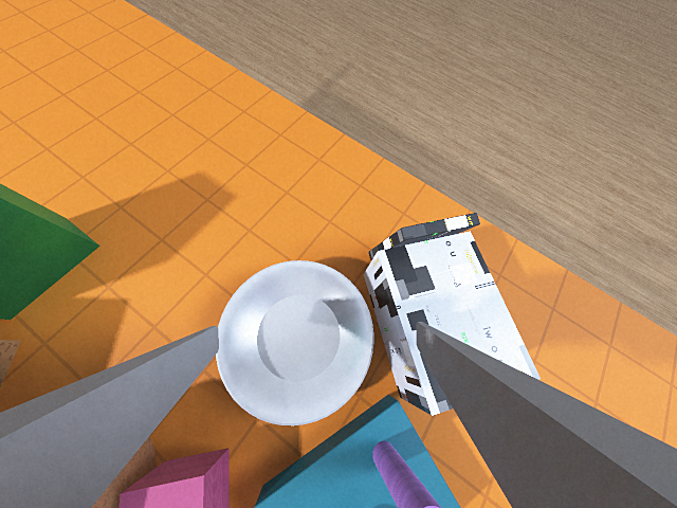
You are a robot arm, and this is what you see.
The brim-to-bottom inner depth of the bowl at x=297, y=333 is 2.0 cm.
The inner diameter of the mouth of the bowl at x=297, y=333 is 9.8 cm.
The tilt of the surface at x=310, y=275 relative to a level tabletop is 46 degrees.
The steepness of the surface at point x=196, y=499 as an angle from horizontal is 0 degrees.
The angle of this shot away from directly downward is 22 degrees.
